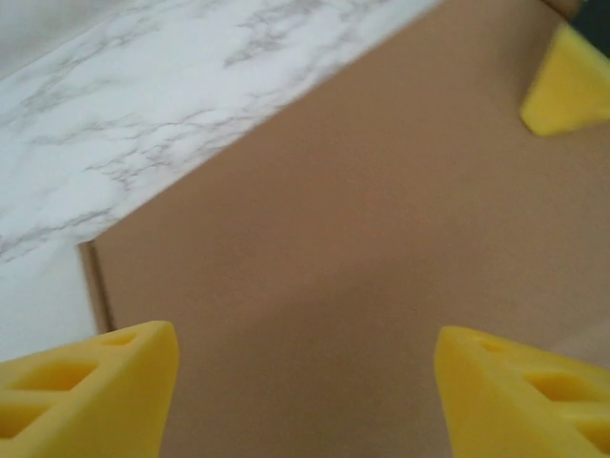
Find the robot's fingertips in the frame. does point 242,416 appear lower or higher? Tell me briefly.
Point 242,416 is lower in the frame.
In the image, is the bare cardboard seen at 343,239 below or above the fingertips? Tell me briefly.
The bare cardboard seen at 343,239 appears above the fingertips in the image.
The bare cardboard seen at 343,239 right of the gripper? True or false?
True.
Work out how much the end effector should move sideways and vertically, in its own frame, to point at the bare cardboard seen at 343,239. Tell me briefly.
Move the gripper 1.7 cm right and 2.0 cm down.
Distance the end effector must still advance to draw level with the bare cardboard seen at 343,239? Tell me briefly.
About 8.5 cm, forward only.
